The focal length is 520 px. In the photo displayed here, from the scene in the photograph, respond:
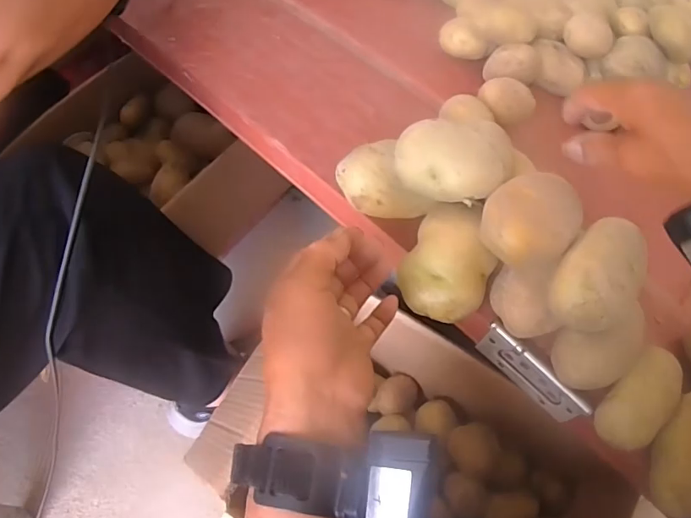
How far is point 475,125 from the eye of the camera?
0.363 meters

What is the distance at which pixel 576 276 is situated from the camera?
31.6cm

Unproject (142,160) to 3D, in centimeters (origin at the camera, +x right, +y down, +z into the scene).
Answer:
(-27.4, -13.8, 65.6)

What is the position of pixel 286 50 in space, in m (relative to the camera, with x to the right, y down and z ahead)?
(-0.065, -0.217, 0.507)

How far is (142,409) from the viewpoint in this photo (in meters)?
0.724

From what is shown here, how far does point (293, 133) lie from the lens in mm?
459

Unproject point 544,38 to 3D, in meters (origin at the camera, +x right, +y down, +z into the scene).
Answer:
(0.200, -0.244, 0.492)

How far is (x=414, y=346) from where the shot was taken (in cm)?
63.7

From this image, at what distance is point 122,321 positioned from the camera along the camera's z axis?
1.395ft

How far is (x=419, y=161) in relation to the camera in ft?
1.142

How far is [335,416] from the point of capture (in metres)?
0.251

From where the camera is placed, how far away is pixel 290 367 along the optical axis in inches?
9.88
